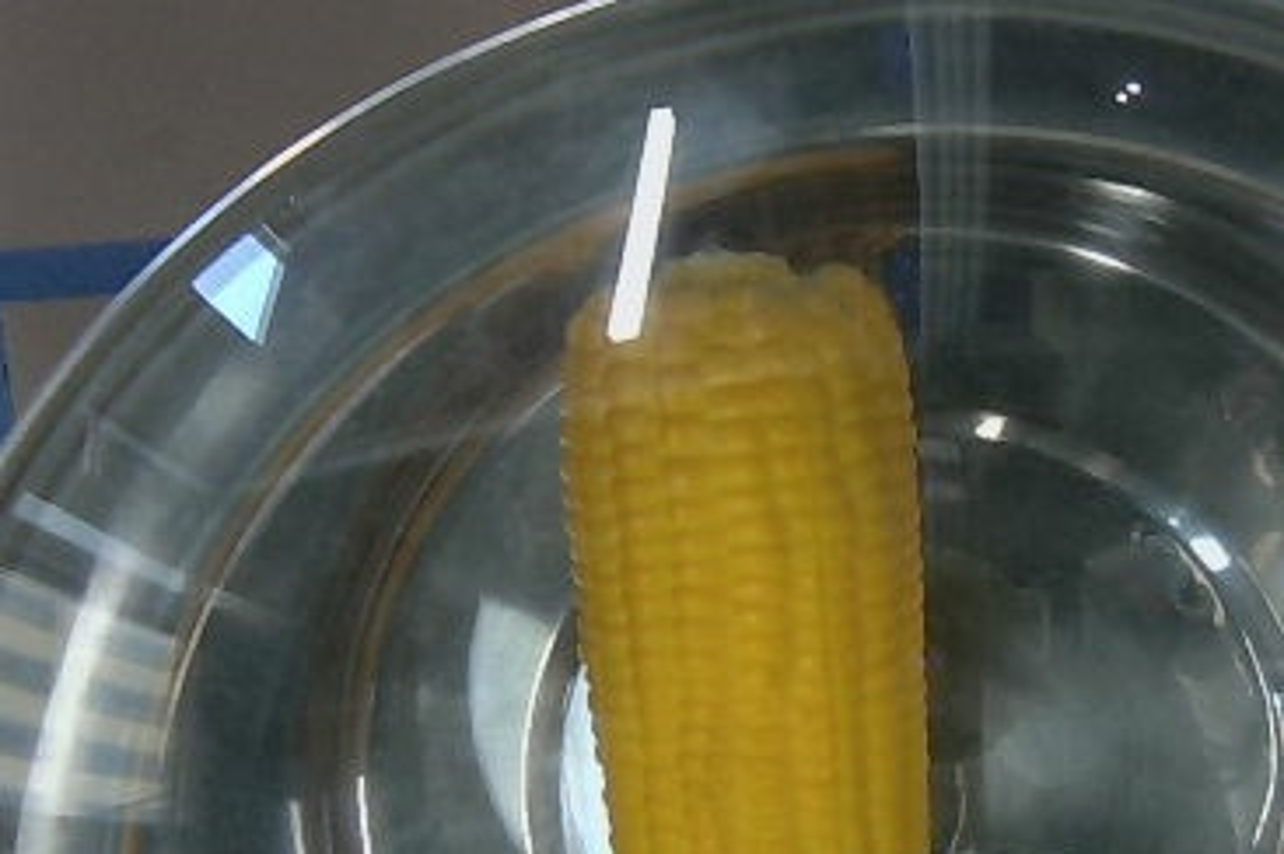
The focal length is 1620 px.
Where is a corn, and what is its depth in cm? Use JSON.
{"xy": [736, 439], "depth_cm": 21.6}
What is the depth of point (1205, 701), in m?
0.278
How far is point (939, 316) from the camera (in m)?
0.225
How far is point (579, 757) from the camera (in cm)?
27.1
